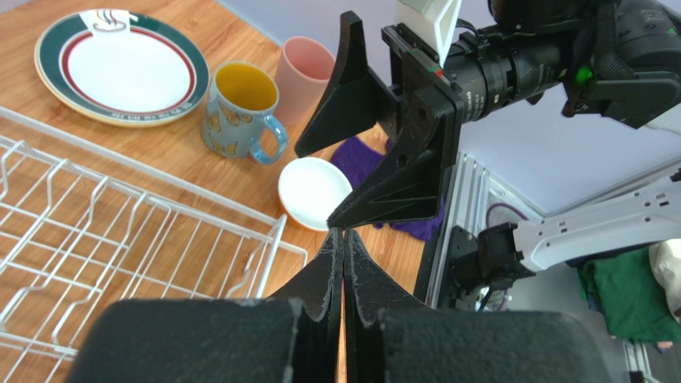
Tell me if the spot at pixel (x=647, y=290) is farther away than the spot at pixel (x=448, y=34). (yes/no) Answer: yes
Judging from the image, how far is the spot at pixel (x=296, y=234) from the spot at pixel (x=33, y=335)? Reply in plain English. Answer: About 30.3 cm apart.
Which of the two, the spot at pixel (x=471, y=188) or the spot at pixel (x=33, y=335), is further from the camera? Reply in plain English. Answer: The spot at pixel (x=471, y=188), by depth.
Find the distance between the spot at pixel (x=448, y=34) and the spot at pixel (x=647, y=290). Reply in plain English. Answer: I'd say 81.1 cm.
